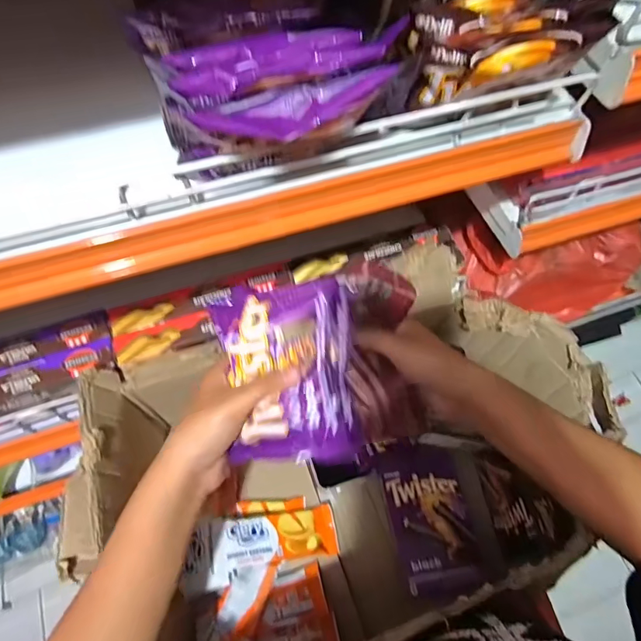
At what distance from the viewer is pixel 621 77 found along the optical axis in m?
0.336

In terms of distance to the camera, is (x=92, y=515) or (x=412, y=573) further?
(x=412, y=573)

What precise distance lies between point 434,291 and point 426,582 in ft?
1.044

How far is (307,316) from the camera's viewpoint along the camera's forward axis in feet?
1.128

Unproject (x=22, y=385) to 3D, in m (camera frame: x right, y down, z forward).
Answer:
(-0.312, 0.068, 0.480)

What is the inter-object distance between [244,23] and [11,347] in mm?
416

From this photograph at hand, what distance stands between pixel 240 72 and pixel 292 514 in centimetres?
45.3

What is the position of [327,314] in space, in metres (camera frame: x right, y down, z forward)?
(0.005, -0.004, 0.344)

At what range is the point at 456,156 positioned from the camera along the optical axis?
570 millimetres

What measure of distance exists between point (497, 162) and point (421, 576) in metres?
0.464

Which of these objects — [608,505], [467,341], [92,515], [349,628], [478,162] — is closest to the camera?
[608,505]

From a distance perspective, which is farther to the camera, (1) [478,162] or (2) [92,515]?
(1) [478,162]

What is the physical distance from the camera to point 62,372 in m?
0.500

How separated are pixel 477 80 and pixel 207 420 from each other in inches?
11.40

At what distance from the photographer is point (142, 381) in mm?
463

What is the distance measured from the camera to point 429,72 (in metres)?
0.278

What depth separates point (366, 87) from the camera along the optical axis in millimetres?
256

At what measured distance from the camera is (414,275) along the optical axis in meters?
0.509

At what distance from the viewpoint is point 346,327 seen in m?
0.372

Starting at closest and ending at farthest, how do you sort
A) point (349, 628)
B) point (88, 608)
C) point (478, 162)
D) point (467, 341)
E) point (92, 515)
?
point (88, 608), point (92, 515), point (349, 628), point (478, 162), point (467, 341)

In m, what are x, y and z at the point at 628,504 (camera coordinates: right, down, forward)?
(0.230, 0.137, 0.343)

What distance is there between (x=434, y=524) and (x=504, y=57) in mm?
450

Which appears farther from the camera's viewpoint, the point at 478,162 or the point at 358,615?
the point at 478,162
